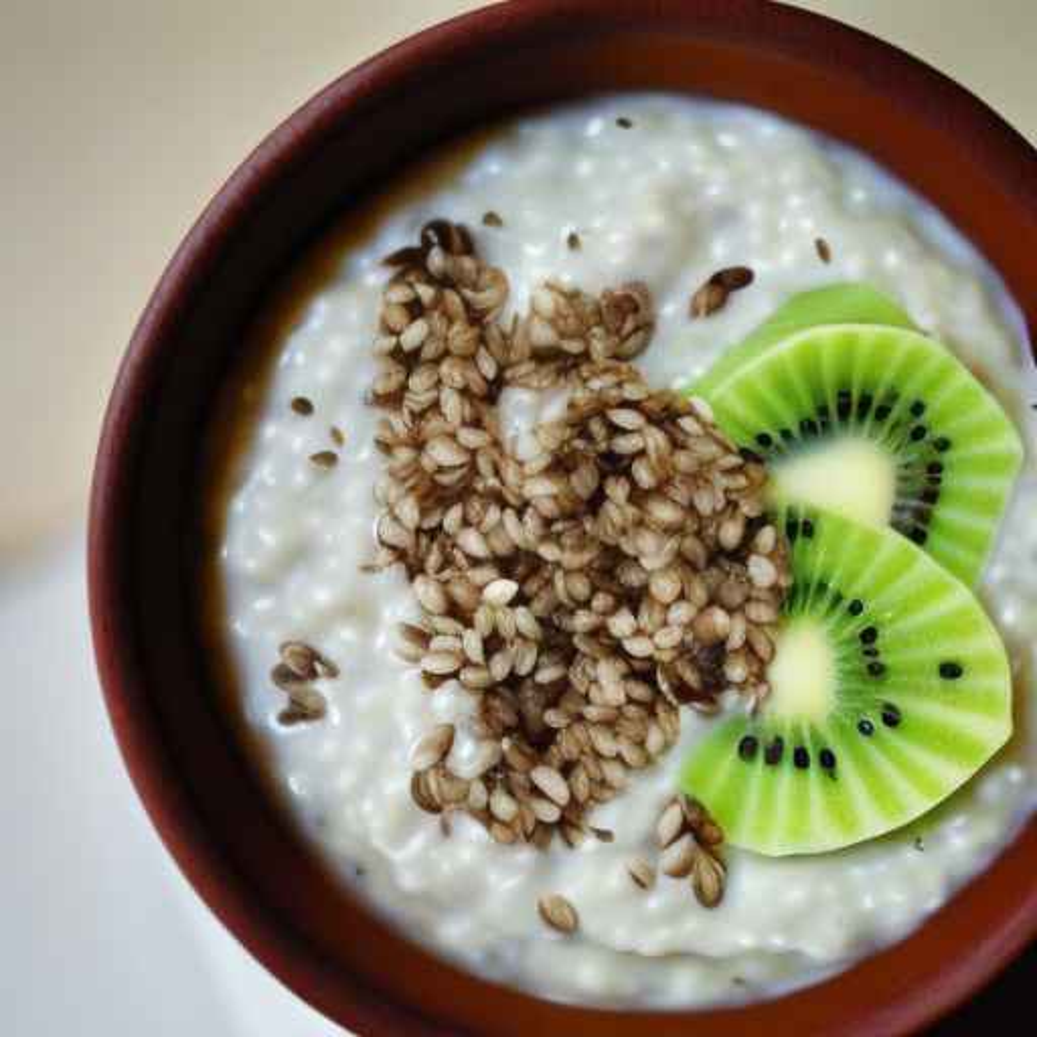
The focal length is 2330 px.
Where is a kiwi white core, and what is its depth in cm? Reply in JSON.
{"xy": [841, 479], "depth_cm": 30.2}
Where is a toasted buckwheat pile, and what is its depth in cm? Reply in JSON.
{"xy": [560, 543], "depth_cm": 29.6}
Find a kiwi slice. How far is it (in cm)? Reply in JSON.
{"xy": [859, 697], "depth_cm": 29.8}
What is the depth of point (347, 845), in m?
0.301
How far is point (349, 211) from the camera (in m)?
0.307
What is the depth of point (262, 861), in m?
0.301
